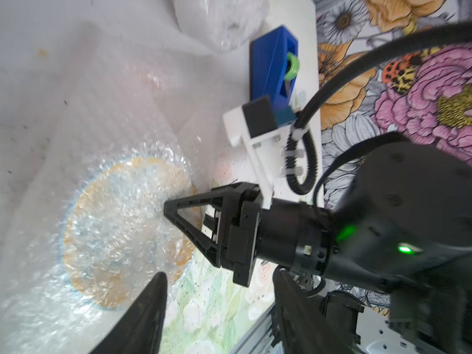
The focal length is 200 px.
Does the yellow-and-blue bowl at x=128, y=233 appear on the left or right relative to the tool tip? left
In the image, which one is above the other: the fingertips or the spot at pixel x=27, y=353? the fingertips
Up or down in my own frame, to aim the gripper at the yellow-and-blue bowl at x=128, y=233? down
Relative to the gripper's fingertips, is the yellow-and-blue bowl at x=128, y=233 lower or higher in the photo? higher
